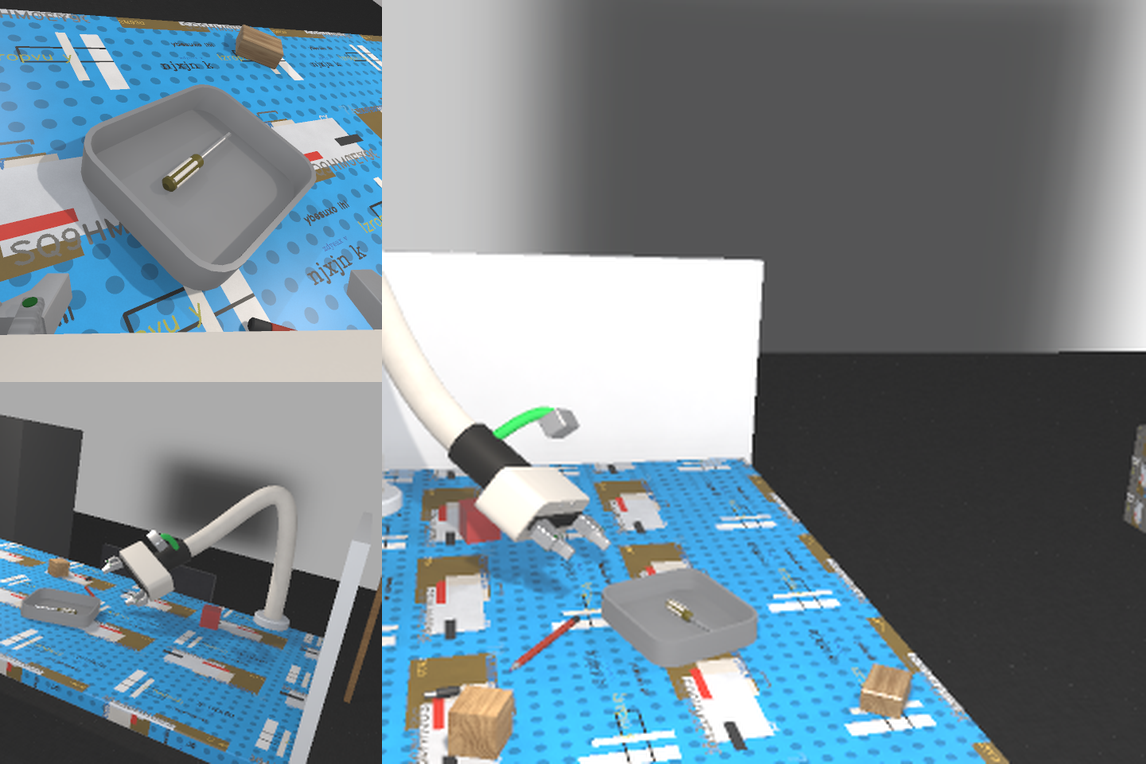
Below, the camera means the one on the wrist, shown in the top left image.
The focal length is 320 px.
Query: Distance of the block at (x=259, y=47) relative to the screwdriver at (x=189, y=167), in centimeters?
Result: about 23 cm
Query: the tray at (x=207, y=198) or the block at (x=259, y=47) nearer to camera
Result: the tray
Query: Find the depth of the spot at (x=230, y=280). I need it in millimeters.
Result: about 201 mm
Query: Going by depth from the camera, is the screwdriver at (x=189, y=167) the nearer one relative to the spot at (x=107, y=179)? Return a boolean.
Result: false
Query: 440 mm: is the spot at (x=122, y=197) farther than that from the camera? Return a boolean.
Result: false
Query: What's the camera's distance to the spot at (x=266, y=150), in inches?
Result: about 11 in
